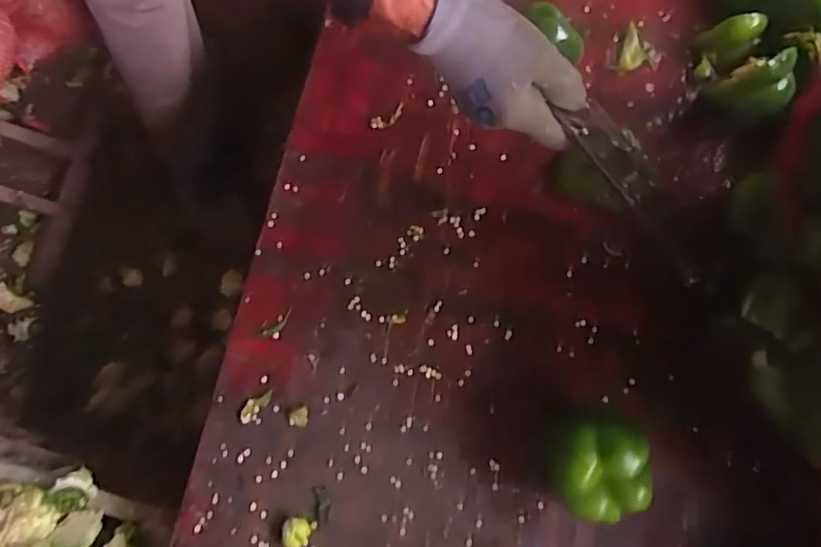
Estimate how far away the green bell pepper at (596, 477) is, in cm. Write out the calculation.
Edges: (602, 418), (602, 523)
Physical size ≈ 7.7 cm
Size in pixels = 523 − 418 = 105 px
Focal length ≈ 590 px
Depth = focal length × physical size ÷ size in pixels = 590 × 7.7 ÷ 105 = 43.3 cm
